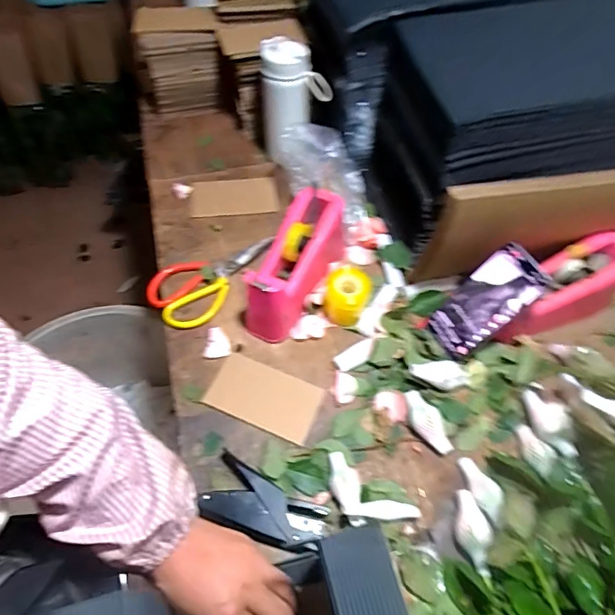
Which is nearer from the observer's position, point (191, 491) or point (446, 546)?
point (191, 491)

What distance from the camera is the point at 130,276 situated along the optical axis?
1.686 metres

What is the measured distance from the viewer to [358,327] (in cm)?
66.8

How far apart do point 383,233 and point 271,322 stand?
235 millimetres

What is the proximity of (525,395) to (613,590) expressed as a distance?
217 millimetres

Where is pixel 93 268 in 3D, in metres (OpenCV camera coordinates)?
(-0.786, -0.145, 1.746)

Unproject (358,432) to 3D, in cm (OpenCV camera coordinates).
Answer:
(6.3, 15.6, 59.2)

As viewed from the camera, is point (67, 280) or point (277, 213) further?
point (67, 280)

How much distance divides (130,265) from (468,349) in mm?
1383

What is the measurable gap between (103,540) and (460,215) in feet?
1.599

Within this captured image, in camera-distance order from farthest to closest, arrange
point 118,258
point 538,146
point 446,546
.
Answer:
point 118,258 → point 538,146 → point 446,546

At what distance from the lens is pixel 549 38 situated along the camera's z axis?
2.593 ft

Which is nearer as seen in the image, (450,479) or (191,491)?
(191,491)

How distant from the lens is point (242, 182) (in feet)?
2.696

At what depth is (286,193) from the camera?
2.666 ft

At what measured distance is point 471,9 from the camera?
69.3 centimetres

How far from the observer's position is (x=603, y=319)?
71.2 centimetres

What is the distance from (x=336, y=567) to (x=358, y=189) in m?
0.614

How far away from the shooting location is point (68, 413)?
38.5 cm

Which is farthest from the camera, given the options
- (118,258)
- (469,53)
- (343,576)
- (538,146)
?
(118,258)

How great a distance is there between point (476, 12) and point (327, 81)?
23.8 cm

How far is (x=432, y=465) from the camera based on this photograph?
57.6 centimetres

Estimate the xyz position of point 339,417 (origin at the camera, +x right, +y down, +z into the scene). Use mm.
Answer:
(41, 138, 600)
